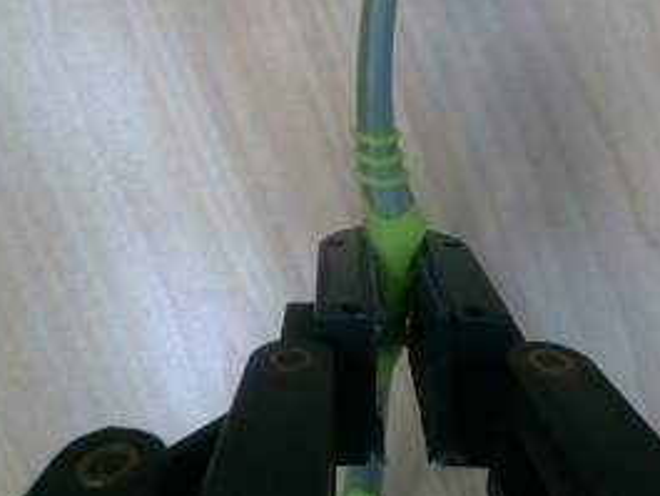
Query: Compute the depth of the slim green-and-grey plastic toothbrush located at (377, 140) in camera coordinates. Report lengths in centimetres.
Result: about 9.2 cm
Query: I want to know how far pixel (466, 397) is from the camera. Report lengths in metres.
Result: about 0.078 m
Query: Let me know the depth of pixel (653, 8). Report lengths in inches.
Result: about 6.1 in
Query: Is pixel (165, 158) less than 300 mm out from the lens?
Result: yes
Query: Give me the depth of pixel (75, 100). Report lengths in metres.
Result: about 0.157 m
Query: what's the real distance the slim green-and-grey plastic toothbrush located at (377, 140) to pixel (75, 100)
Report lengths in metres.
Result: about 0.107 m
